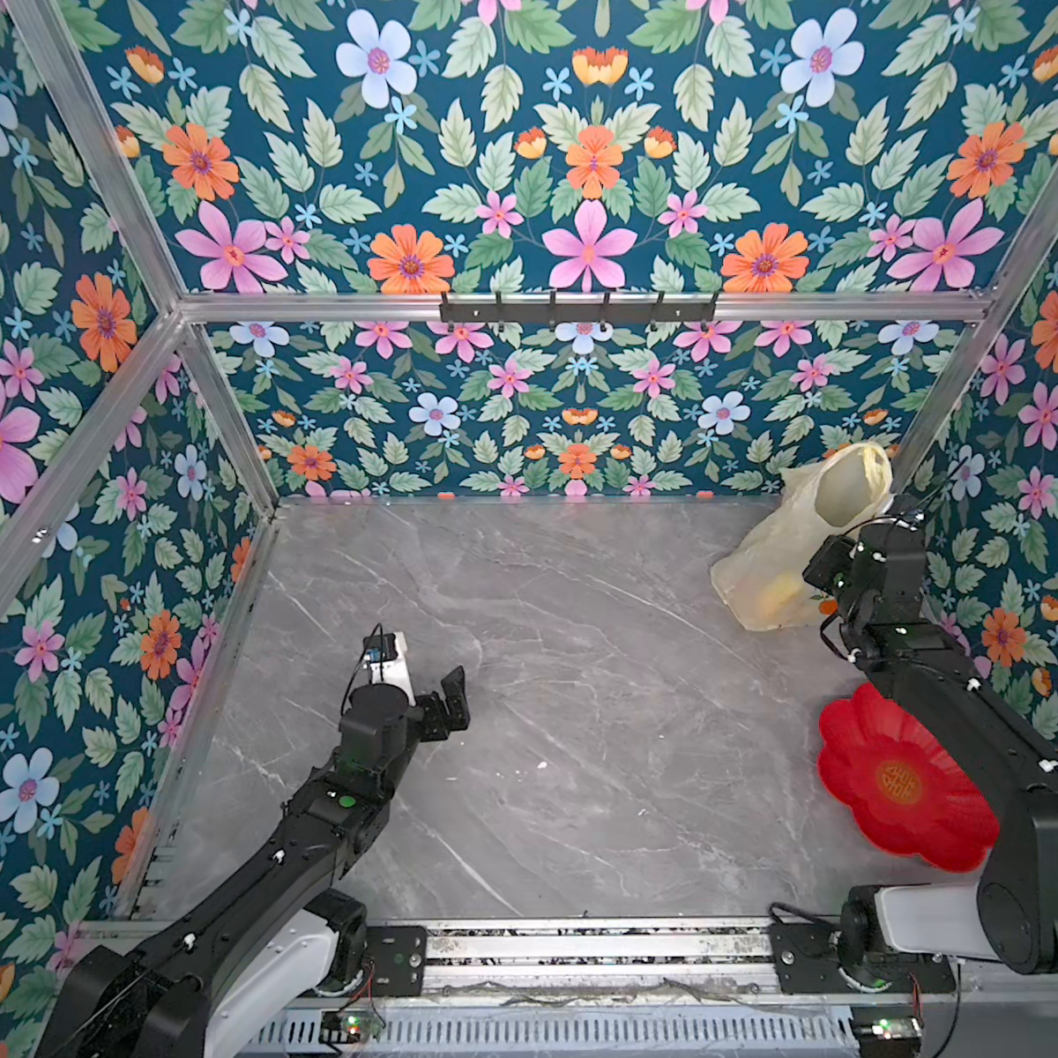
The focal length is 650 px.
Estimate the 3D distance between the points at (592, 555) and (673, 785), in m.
0.418
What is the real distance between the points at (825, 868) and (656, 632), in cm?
39.7
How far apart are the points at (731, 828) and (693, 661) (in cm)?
24.7
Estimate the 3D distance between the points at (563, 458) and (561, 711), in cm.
47.5
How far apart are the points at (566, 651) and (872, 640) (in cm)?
48.4
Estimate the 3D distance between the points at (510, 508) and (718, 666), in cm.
47.6
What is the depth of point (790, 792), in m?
0.887
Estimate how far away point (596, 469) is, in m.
1.214
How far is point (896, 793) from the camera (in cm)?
88.5
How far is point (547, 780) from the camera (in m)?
0.897
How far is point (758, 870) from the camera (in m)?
0.825
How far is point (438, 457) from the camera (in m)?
1.194
